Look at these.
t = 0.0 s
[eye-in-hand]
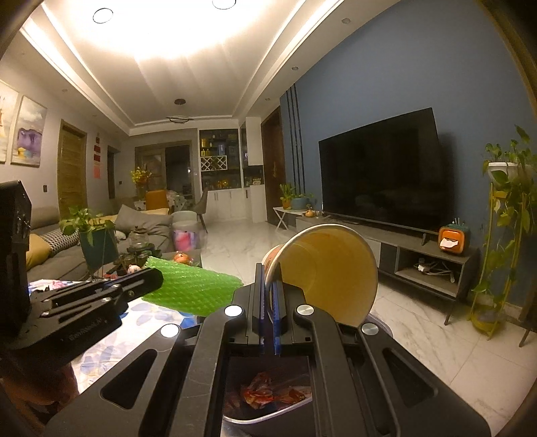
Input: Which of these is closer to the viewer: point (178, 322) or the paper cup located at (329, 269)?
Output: paper cup located at (329, 269)
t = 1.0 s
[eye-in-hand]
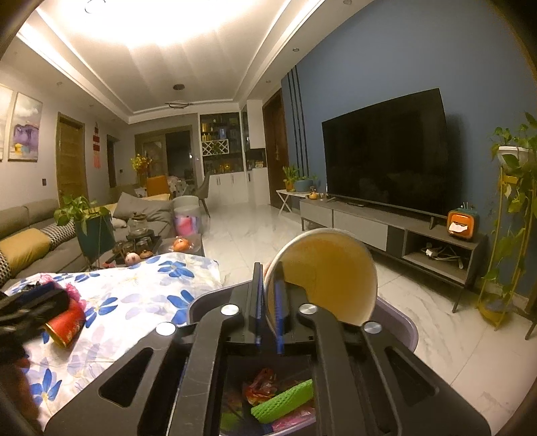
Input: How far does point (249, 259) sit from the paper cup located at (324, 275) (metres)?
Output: 1.79
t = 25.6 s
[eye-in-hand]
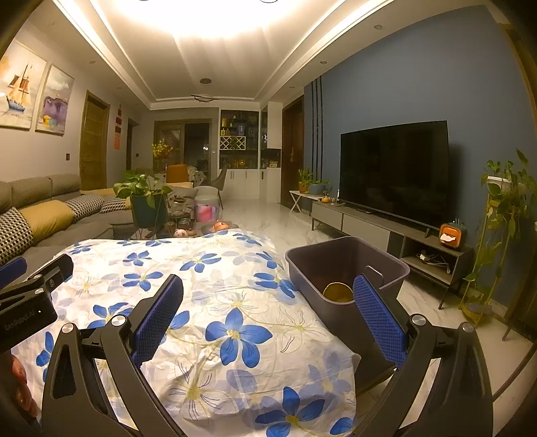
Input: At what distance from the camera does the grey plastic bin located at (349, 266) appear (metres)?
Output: 0.56
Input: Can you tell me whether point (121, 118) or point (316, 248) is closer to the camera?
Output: point (316, 248)
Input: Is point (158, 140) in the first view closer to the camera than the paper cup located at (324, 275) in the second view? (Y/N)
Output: N
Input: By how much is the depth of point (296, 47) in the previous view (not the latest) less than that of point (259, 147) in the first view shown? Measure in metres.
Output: 2.50
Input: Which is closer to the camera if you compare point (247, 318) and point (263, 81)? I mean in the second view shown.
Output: point (247, 318)
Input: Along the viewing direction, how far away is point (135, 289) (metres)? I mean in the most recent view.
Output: 0.35
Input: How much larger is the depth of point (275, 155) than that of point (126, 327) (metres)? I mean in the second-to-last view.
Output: 3.86
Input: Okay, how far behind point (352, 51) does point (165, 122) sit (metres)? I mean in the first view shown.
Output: 2.72
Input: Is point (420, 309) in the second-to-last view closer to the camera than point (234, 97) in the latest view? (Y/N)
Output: Y
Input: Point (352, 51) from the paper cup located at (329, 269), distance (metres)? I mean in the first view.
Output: 2.41
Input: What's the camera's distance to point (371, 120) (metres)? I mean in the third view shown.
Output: 1.96
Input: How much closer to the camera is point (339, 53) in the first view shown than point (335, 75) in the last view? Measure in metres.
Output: 0.67
